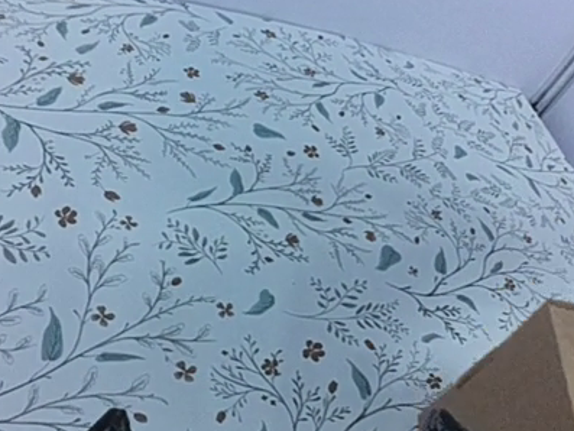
If I'm looking through this camera, how far away is the surface at (28, 425)? In centimeters, please. Use a full sentence.
Answer: The picture puts the surface at (28, 425) at a depth of 23.6 cm.
When you look at this photo, can you tell me which of the two, the surface at (425, 340) or the surface at (464, 256), is positioned farther away from the camera that took it? Use a full sentence.
Answer: Depth comparison of the surface at (425, 340) and the surface at (464, 256): the farther is the surface at (464, 256).
From this vantage point, how far off is the surface at (467, 97)? In centimeters, please. Use a full sentence.
Answer: Looking through the camera, the surface at (467, 97) is about 68.2 cm away.
Of the two, the surface at (527, 84) and the surface at (534, 430), which one is farther back? Use a full sentence.
Answer: Comparing how far the surface at (527, 84) and the surface at (534, 430) are from the camera, the farther is the surface at (527, 84).
I want to know how far the surface at (409, 114) is from the camera. In centimeters, please. Use a full sentence.
Answer: The distance between the camera and the surface at (409, 114) comes out to 58.0 cm.
I'm wondering how far the surface at (467, 97) is from the surface at (534, 430). In centimeters, please. Reply in plain English.
Answer: Straight-line distance, the surface at (534, 430) to the surface at (467, 97): 62.3 cm.
